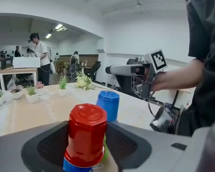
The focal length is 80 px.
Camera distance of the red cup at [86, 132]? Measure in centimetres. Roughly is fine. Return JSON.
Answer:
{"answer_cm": 8}
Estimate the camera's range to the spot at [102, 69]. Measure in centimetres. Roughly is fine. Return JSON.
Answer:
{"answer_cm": 369}
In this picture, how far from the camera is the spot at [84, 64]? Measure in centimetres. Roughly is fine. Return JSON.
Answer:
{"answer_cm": 430}
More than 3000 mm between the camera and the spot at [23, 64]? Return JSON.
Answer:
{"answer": false}
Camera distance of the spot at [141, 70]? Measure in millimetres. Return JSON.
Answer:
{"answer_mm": 245}
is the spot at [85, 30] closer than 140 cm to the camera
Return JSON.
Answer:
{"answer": false}
